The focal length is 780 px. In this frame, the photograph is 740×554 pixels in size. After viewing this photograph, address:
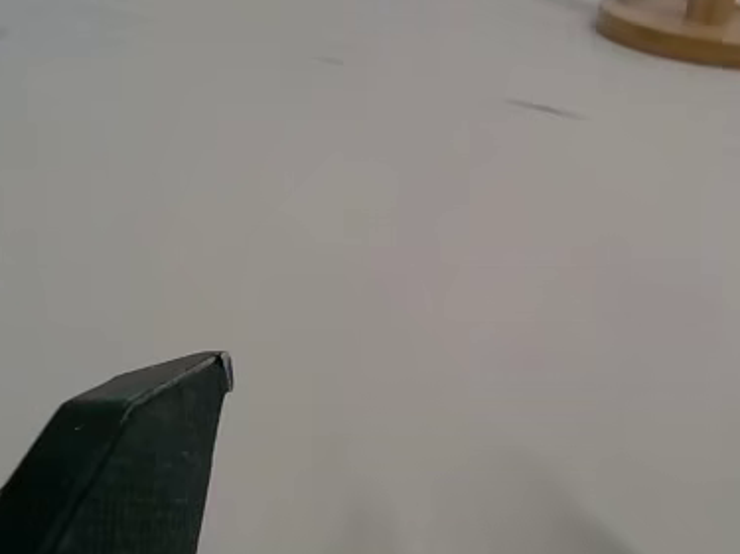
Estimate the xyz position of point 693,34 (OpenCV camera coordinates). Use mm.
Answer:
(171, -129, 403)

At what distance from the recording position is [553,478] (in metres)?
0.132

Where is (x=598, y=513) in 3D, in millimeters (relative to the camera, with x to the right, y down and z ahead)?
(38, 40, 124)

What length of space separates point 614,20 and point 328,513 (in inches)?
14.83

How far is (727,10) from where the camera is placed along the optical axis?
0.432 meters

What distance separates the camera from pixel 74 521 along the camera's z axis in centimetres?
6.4

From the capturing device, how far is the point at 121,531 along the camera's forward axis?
7.2cm

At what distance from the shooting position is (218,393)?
99 mm

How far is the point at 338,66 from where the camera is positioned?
348 mm

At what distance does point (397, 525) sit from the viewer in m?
0.124

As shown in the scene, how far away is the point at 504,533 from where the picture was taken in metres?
0.122

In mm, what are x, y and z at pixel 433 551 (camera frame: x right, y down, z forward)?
(10, 43, 120)

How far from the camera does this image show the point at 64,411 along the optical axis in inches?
3.00
